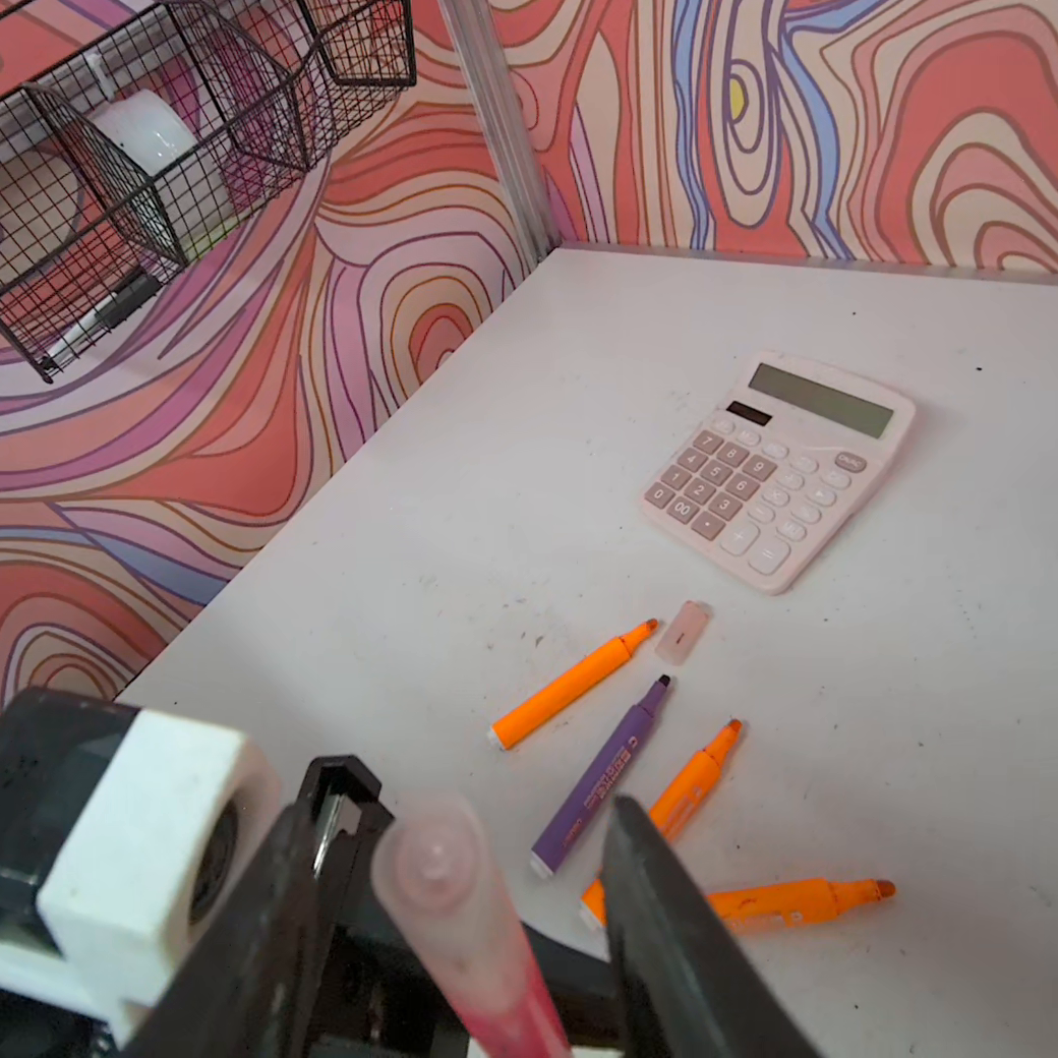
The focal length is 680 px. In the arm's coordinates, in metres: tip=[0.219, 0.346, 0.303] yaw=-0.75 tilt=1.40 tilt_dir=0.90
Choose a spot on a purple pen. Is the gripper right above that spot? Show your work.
Purple pen: pixel (608, 773)
Spot straight below the gripper: (584, 1003)
Error right in the picture ≈ -0.017 m, ignoring height (the point only appears right of the landing spot because of the viewpoint)
Error up in the picture ≈ 0.146 m
Picture right, in the arm's axes = (cos(yaw), sin(yaw)) = (cos(-0.75), sin(-0.75)) = (0.732, -0.682)
Picture up, in the arm's axes = (-sin(yaw), cos(yaw)) = (0.682, 0.732)
Move = error right * picture right + error up * picture up = -0.017 * (0.732, -0.682) + 0.146 * (0.682, 0.732) = (0.087, 0.118) m
Target = tip + move = (0.219, 0.346) + (0.087, 0.118) = (0.306, 0.464) m
Length of the move = sqrt(0.087^2 + 0.118^2) = 0.147 m
Lined up (within 0.02 m)? 0.147 >= 0.02, so no
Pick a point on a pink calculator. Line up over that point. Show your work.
Pink calculator: pixel (778, 471)
Spot straight below the gripper: (584, 1003)
Error right in the picture ≈ 0.131 m
Error up in the picture ≈ 0.296 m
Picture right, in the arm's axes = (cos(yaw), sin(yaw)) = (cos(-0.75), sin(-0.75)) = (0.732, -0.682)
Picture up, in the arm's axes = (-sin(yaw), cos(yaw)) = (0.682, 0.732)
Move = error right * picture right + error up * picture up = 0.131 * (0.732, -0.682) + 0.296 * (0.682, 0.732) = (0.298, 0.127) m
Target = tip + move = (0.219, 0.346) + (0.298, 0.127) = (0.517, 0.473) m
Length of the move = sqrt(0.298^2 + 0.127^2) = 0.324 m
Already lined up (within 0.02 m)? 0.324 >= 0.02, so no
